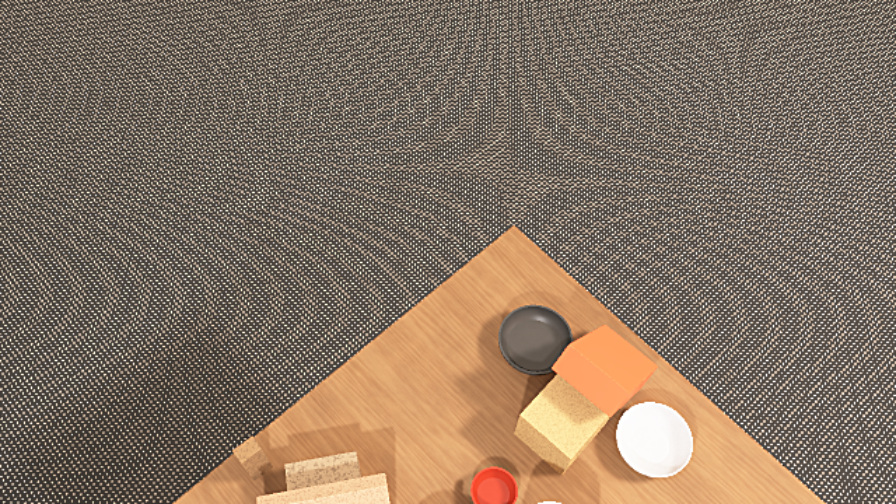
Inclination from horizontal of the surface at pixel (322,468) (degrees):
0
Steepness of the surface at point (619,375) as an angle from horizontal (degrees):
46
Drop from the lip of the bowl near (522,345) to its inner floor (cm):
2
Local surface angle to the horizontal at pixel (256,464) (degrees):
90
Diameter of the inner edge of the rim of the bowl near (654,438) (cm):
9
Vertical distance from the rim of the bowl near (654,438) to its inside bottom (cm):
2
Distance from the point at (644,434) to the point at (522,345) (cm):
19
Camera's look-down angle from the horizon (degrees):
61
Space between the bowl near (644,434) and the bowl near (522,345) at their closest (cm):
10
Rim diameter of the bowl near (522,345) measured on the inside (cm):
9
